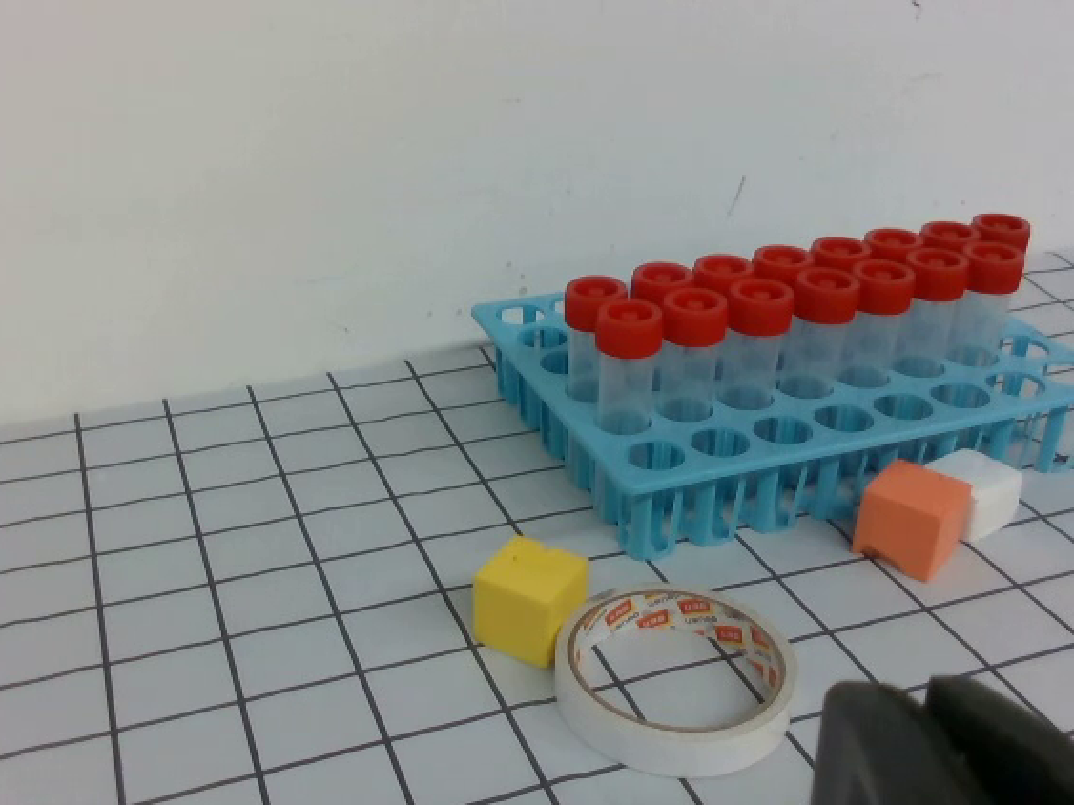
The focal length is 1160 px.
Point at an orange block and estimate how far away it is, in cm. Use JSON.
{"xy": [914, 510], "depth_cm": 50.6}
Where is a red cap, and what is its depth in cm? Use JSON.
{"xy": [762, 304], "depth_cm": 51.8}
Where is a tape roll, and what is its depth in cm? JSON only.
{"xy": [657, 748], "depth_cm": 42.0}
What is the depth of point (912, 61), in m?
0.72
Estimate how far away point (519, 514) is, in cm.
56.6
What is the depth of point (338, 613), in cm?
50.2
